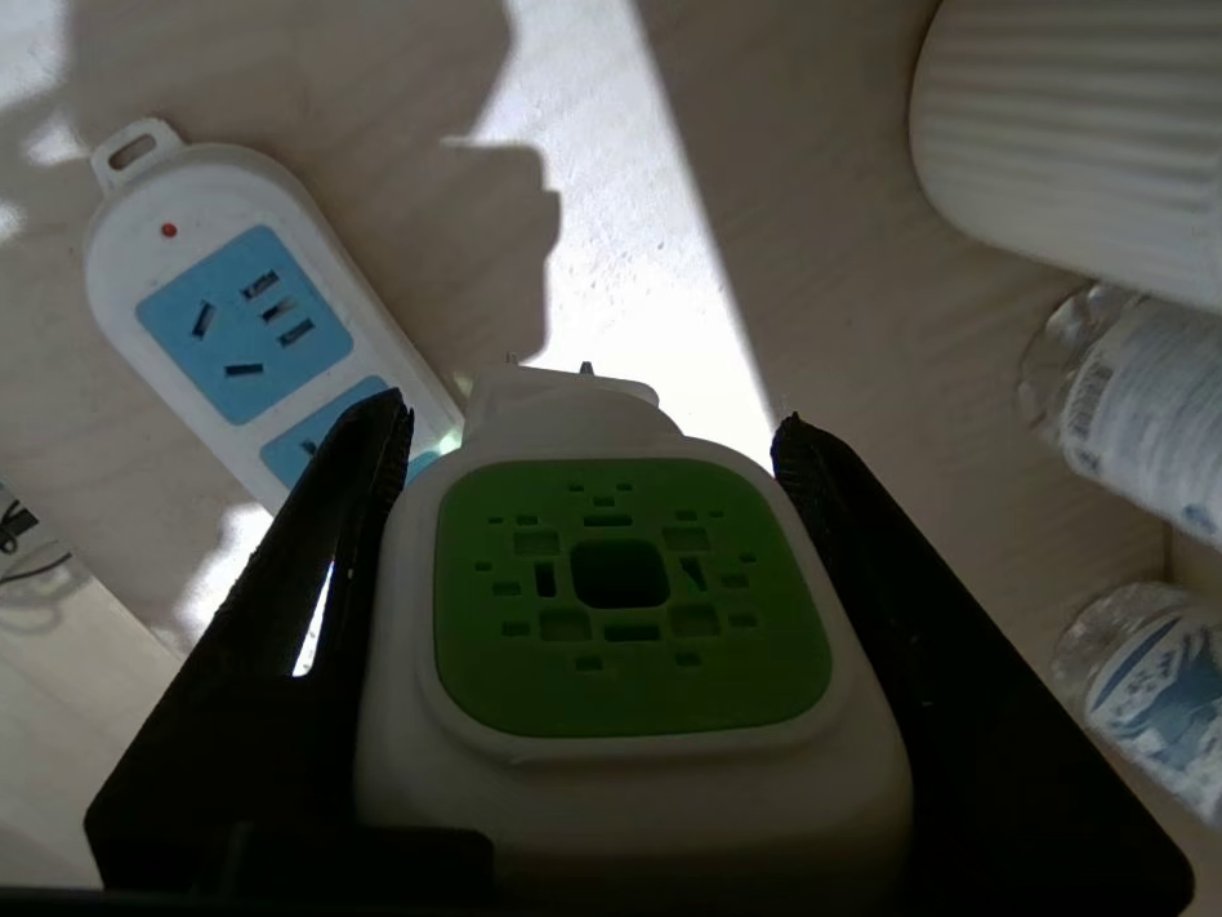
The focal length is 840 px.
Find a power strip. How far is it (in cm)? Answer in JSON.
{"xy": [239, 311], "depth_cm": 18.7}
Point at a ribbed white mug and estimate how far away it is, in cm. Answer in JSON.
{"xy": [1132, 120], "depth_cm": 17.1}
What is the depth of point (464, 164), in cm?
21.6
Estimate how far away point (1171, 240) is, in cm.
17.6
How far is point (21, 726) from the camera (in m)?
1.218
